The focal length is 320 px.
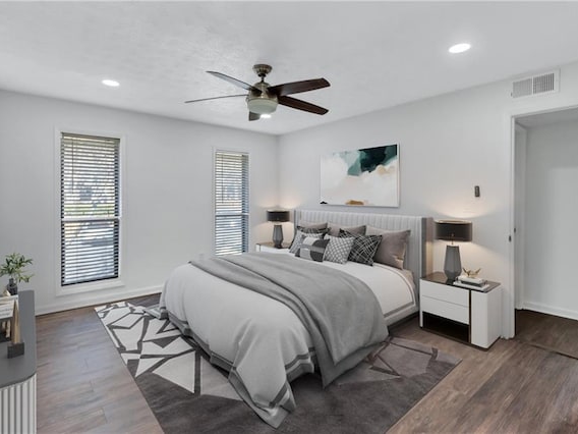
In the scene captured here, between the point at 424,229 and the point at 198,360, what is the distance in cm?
288

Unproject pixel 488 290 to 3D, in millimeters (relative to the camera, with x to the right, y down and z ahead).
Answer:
(1934, 712, 3070)

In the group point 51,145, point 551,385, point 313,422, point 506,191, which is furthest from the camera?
point 51,145

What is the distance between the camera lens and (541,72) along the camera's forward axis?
3.04 meters

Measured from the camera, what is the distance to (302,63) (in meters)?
2.91

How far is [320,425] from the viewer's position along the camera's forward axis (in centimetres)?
203

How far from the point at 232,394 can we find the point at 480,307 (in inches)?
94.2

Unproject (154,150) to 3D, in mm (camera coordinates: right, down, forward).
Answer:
(-1996, -989, 4763)

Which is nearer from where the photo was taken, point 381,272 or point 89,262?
point 381,272

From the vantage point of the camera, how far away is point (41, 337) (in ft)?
10.9

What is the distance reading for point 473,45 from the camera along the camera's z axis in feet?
8.44

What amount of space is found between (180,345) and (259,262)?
116 centimetres

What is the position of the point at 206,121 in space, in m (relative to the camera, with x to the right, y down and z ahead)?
(-1.33, -1.53, 5.14)

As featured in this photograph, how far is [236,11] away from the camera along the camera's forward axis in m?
2.12

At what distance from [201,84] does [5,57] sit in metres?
1.66

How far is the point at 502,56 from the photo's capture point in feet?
9.07

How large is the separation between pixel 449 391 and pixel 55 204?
465 cm

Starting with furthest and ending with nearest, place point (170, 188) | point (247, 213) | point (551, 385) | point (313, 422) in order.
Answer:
point (247, 213)
point (170, 188)
point (551, 385)
point (313, 422)

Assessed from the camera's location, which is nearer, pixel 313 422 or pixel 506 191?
pixel 313 422

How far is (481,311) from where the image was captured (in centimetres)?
303

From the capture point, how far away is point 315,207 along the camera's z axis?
5507 mm

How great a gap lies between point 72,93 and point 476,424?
4969 mm

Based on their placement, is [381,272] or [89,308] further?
[89,308]
